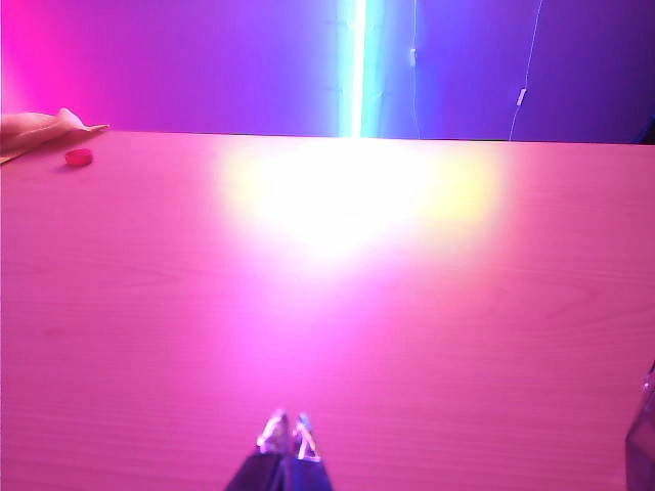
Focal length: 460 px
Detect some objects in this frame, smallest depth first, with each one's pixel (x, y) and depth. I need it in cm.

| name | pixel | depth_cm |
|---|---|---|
| small red object | [80, 157] | 60.9 |
| orange cloth | [19, 133] | 64.3 |
| glowing light tube | [359, 25] | 169.7 |

